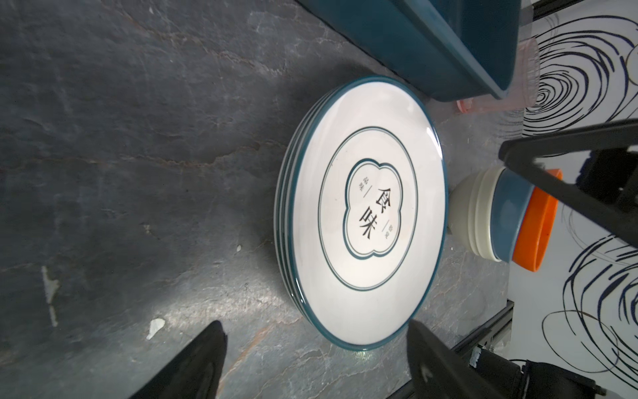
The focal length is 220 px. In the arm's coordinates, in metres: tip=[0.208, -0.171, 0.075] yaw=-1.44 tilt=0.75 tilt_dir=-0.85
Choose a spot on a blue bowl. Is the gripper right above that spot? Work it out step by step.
Blue bowl: pixel (512, 192)
Going straight down, the gripper lands at: (249, 277)
Error right in the picture: about 0.263 m
Error up in the picture: about 0.051 m
Picture right, in the arm's axes = (cos(yaw), sin(yaw)) = (cos(-1.44), sin(-1.44)) = (0.130, -0.991)
Picture up, in the arm's axes = (-sin(yaw), cos(yaw)) = (0.991, 0.130)
Move = error right * picture right + error up * picture up = 0.263 * (0.130, -0.991) + 0.051 * (0.991, 0.130) = (0.085, -0.254) m
New position = tip + move = (0.208, -0.171) + (0.085, -0.254) = (0.293, -0.425) m
Distance to move = sqrt(0.085^2 + (-0.254)^2) = 0.268 m
Lined up (within 0.02 m)? 0.268 >= 0.02, so no
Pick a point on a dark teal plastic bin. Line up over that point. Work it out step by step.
Dark teal plastic bin: pixel (446, 45)
Going straight down, the gripper lands at: (249, 277)
Error right in the picture: about 0.115 m
Error up in the picture: about 0.148 m
Picture right, in the arm's axes = (cos(yaw), sin(yaw)) = (cos(-1.44), sin(-1.44)) = (0.130, -0.991)
Picture up, in the arm's axes = (-sin(yaw), cos(yaw)) = (0.991, 0.130)
Move = error right * picture right + error up * picture up = 0.115 * (0.130, -0.991) + 0.148 * (0.991, 0.130) = (0.162, -0.095) m
New position = tip + move = (0.208, -0.171) + (0.162, -0.095) = (0.370, -0.266) m
Distance to move = sqrt(0.162^2 + (-0.095)^2) = 0.188 m
Lined up to begin with (within 0.02 m)? 0.188 >= 0.02, so no
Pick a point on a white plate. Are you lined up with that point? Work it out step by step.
White plate: pixel (366, 167)
Going straight down, the gripper lands at: (249, 277)
Error right in the picture: about 0.099 m
Error up in the picture: about 0.073 m
Picture right, in the arm's axes = (cos(yaw), sin(yaw)) = (cos(-1.44), sin(-1.44)) = (0.130, -0.991)
Picture up, in the arm's axes = (-sin(yaw), cos(yaw)) = (0.991, 0.130)
Move = error right * picture right + error up * picture up = 0.099 * (0.130, -0.991) + 0.073 * (0.991, 0.130) = (0.085, -0.089) m
New position = tip + move = (0.208, -0.171) + (0.085, -0.089) = (0.293, -0.260) m
Distance to move = sqrt(0.085^2 + (-0.089)^2) = 0.123 m
Lined up (within 0.02 m)? 0.123 >= 0.02, so no
